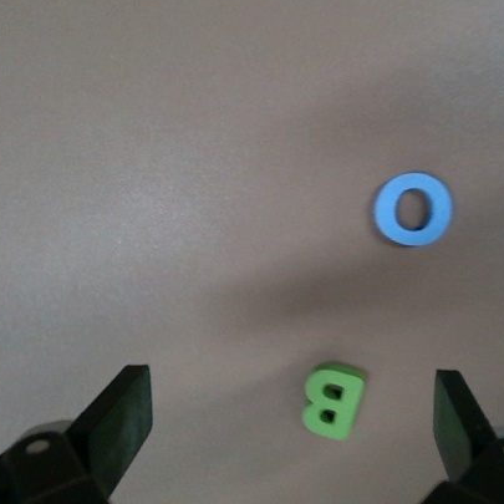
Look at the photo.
Does the green letter surpass 5 cm in width? Return a boolean.
false
I want to know how far the green letter is from the camera.
~22.4 cm
